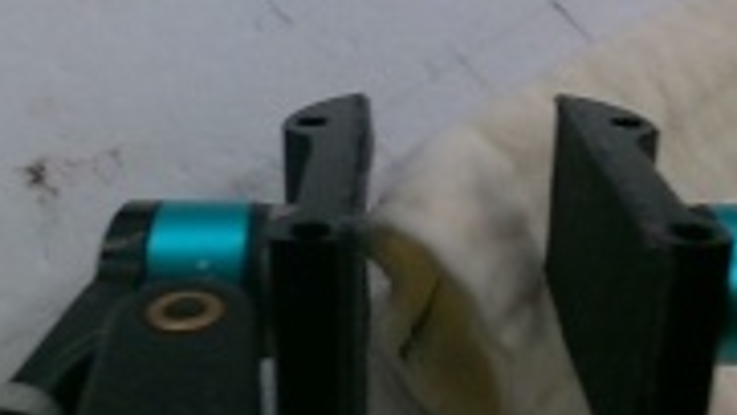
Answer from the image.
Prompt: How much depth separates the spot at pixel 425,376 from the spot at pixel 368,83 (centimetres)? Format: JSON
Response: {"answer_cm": 3.5}

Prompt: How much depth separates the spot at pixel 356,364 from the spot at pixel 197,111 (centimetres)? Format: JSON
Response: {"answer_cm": 4.7}

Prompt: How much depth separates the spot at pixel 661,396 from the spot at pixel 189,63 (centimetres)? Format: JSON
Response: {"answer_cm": 5.2}

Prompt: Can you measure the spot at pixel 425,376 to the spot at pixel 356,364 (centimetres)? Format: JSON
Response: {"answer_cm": 2.0}

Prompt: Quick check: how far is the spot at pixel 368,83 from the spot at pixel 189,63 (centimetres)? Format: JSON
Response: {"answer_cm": 2.6}

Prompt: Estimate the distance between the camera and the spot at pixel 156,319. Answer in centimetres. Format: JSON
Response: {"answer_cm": 7.0}

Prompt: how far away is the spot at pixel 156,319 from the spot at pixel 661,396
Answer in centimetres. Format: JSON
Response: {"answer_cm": 4.2}

